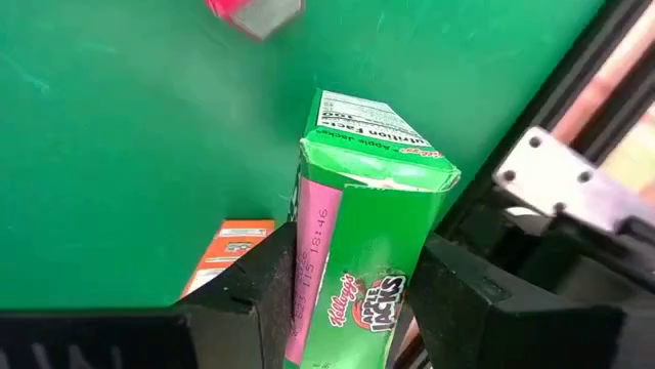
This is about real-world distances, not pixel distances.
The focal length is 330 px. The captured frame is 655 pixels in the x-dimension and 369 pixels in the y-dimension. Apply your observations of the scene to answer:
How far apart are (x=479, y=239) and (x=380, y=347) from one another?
0.659 feet

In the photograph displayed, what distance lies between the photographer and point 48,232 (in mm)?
289

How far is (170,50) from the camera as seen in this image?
247 mm

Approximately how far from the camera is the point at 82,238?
292mm

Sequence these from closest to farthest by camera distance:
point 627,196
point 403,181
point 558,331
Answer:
point 558,331 < point 403,181 < point 627,196

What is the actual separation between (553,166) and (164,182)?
320mm

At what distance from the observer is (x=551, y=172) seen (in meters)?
0.268

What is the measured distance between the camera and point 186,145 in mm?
270

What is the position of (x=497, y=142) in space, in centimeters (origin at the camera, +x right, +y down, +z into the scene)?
(14.5, -3.3, 27.8)

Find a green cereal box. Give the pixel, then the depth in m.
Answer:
[363, 246], 0.080 m

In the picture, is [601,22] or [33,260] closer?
[601,22]

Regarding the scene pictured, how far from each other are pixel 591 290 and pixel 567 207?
15.1cm

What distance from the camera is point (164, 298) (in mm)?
314

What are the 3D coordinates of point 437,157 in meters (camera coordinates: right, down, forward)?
(0.029, -0.007, 0.087)

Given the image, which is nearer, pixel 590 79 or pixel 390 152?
pixel 390 152

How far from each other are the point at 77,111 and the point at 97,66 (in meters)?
0.040

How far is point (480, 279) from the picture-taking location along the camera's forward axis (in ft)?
0.222

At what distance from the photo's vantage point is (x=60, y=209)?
283mm
